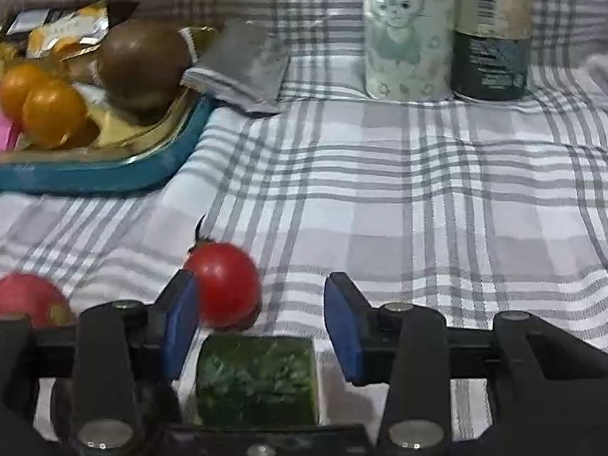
* **breadth of the brown fruit at (142, 57):** 60 mm
* **greater camera distance (the brown fruit at (142, 57), the cherry tomato at (20, 294)):** the brown fruit
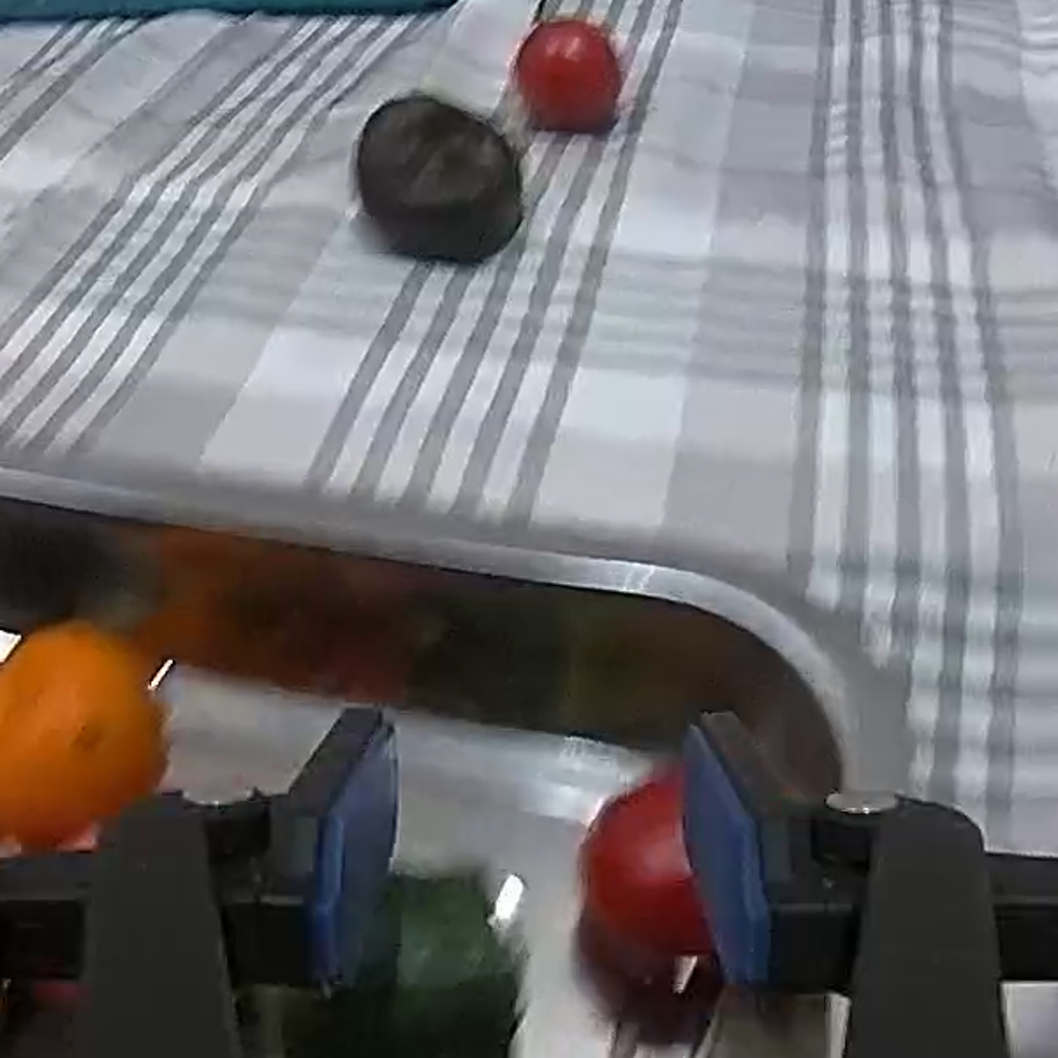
* **breadth of the cherry tomato at (567, 73):** 32 mm
* **greater camera distance (the dark fruit at (440, 183), the orange at (58, 747)):** the dark fruit
